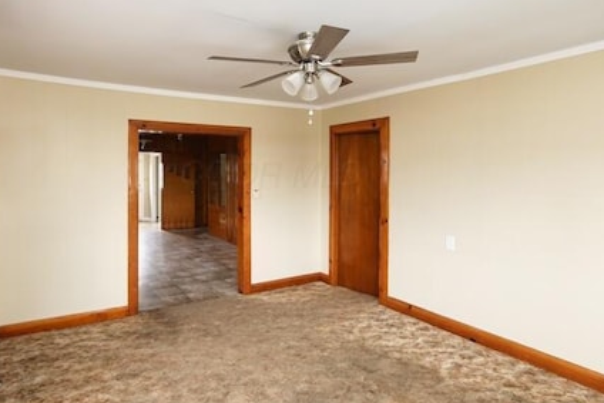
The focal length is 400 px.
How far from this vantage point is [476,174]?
12.3 ft

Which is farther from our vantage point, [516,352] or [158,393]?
[516,352]

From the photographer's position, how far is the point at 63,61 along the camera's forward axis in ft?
10.1

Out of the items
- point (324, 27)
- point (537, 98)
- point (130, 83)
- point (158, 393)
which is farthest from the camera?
point (130, 83)

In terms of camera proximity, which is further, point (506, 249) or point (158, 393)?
point (506, 249)

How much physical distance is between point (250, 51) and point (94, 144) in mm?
2019

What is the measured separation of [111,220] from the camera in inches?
157

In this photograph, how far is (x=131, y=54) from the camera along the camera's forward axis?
115 inches

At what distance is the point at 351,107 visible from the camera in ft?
16.4

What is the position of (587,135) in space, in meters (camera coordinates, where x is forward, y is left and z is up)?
(3.03, -2.04, 0.49)

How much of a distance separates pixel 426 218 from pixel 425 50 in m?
1.81

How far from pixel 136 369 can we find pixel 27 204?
5.99 feet

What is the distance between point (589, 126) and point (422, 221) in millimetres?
1667

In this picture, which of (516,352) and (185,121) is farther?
(185,121)

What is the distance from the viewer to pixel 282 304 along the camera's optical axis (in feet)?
15.3

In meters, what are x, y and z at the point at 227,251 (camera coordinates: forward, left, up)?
(7.60, 1.44, -0.92)

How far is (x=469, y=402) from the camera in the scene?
2836mm

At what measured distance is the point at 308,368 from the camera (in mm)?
3201

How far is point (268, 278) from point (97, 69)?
123 inches

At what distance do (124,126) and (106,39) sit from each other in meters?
1.55

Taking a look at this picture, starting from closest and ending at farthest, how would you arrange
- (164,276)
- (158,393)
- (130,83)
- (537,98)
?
1. (158,393)
2. (537,98)
3. (130,83)
4. (164,276)

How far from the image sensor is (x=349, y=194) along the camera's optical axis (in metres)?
5.22

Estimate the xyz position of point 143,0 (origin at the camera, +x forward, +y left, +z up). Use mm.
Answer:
(1985, 841, 1062)
